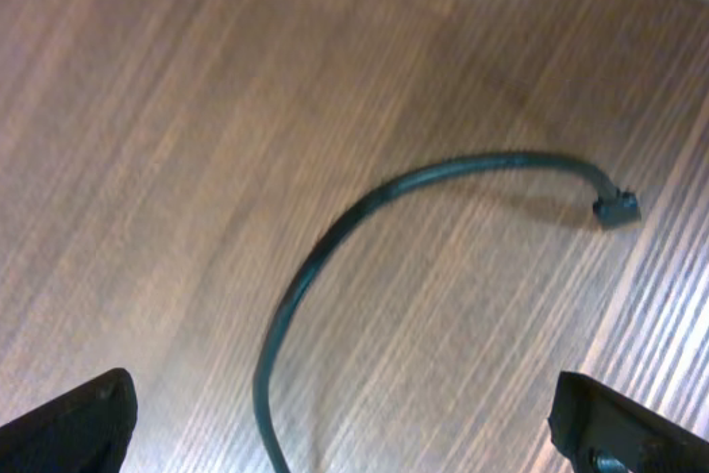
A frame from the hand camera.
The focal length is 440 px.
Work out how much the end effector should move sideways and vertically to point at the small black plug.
Adjust 11.6 centimeters to the right and 0.0 centimeters up.
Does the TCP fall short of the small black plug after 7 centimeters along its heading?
Yes
